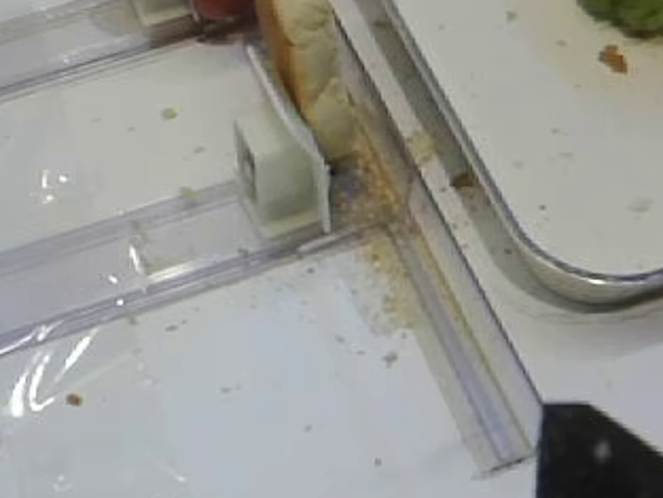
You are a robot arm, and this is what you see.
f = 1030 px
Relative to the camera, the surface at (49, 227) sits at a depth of 13 inches.
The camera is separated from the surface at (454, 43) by 15 inches.
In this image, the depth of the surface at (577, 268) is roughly 12 inches.
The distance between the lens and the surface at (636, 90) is 14 inches.
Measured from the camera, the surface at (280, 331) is 12 inches away.
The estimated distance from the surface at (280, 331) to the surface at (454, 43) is 5 inches.
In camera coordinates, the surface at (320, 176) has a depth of 12 inches.
